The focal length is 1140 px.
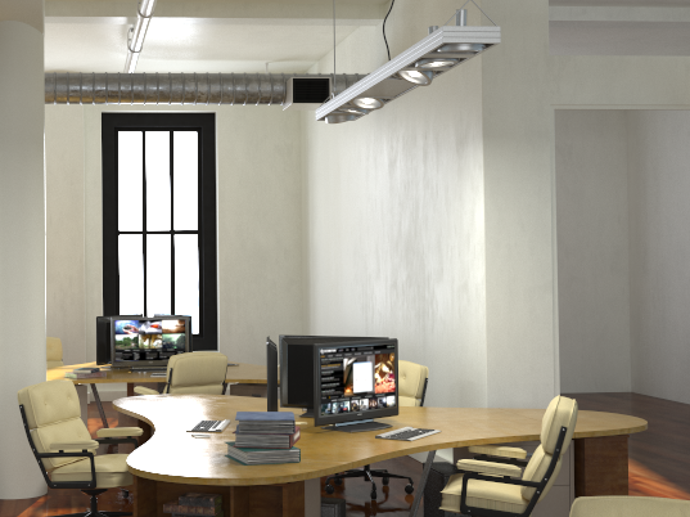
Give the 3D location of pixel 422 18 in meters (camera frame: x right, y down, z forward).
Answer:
(0.67, -2.18, 10.60)

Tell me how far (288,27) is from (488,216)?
450 centimetres

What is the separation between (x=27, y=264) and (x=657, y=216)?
33.1 feet

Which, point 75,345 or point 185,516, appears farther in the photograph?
point 75,345

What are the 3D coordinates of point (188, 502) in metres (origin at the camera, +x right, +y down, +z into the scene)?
(-0.81, 1.26, 5.85)

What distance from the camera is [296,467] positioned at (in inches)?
231

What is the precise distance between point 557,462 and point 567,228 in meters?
10.7

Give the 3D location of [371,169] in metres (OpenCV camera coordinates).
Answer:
(0.26, -0.95, 12.30)

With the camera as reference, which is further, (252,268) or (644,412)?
(252,268)

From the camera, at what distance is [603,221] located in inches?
666

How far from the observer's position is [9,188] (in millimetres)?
8539

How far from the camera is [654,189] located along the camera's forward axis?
1628cm

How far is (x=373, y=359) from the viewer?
7486mm

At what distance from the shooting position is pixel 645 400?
15.9m

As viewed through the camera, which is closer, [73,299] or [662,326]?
[73,299]

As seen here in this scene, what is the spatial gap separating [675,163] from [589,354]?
115 inches

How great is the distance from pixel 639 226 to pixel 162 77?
8025 millimetres

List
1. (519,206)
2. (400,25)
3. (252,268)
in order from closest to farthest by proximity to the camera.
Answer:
(519,206)
(400,25)
(252,268)

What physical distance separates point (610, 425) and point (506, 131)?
259 centimetres

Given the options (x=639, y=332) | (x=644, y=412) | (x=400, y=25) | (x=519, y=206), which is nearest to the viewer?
(x=519, y=206)

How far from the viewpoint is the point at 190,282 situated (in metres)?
23.6

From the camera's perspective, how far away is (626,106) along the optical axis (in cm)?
945

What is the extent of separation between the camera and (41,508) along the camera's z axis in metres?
8.20
